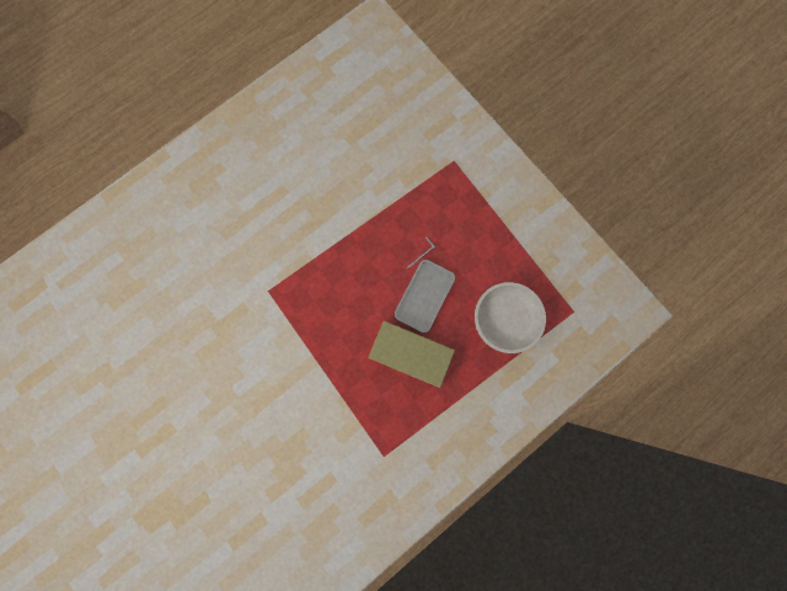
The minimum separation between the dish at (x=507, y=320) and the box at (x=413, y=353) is 0.034 metres.
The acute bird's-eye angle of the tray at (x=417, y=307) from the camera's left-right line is 63 deg.
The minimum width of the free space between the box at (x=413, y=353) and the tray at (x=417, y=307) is 0.006 metres.
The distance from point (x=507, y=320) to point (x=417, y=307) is 0.111 metres.
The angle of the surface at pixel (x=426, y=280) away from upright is 90 deg.
